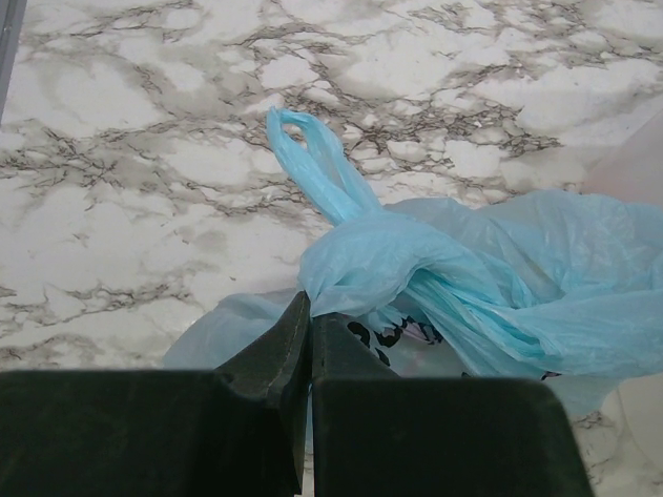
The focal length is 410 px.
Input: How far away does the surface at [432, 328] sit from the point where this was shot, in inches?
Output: Approx. 6.4 inches
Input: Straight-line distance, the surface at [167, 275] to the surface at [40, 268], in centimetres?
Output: Approx. 10.7 centimetres
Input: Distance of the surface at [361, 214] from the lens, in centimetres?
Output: Approx. 15.8 centimetres
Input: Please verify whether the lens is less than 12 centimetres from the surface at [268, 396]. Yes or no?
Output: Yes
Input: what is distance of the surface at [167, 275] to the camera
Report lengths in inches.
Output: Approx. 13.9 inches
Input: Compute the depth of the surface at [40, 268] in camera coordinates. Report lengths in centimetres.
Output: Approx. 34.6 centimetres
